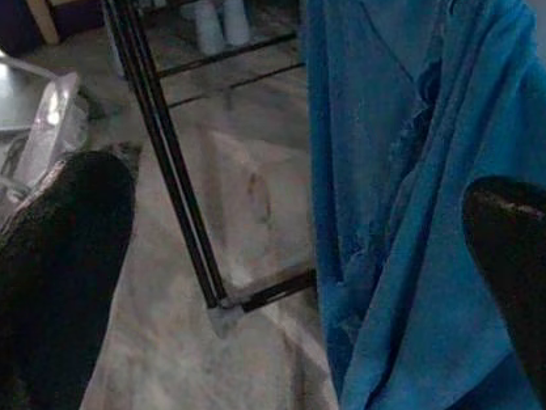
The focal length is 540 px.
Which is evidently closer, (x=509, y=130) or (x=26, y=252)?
(x=26, y=252)

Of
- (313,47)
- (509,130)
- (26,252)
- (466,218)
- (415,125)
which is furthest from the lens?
(313,47)

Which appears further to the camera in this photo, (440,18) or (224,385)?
(224,385)

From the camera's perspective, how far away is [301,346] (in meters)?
0.90

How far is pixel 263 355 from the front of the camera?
89.5 centimetres

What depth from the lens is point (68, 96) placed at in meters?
1.09

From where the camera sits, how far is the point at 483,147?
24.3cm

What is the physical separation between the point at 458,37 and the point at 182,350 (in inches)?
30.39

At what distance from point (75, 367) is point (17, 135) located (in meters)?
1.37

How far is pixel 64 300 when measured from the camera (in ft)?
0.24

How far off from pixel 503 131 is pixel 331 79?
22.2 cm

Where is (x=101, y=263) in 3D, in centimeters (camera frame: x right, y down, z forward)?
(-2.7, 0.9, 8.4)

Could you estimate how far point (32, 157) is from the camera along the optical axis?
1.00 meters

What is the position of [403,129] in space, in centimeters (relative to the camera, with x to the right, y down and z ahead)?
(8.1, -4.7, 32.8)

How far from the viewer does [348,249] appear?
0.48 meters

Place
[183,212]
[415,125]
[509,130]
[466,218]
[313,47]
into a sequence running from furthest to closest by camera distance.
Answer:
[183,212] → [313,47] → [415,125] → [509,130] → [466,218]

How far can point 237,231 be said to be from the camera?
3.499ft

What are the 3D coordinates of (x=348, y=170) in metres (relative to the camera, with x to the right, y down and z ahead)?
(0.064, -0.029, 0.451)

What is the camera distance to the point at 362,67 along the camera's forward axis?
375mm

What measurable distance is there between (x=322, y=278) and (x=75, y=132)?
733 mm

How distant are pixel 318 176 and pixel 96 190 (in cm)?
43.3

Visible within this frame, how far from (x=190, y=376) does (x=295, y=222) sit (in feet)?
1.16

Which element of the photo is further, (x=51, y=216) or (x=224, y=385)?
(x=224, y=385)
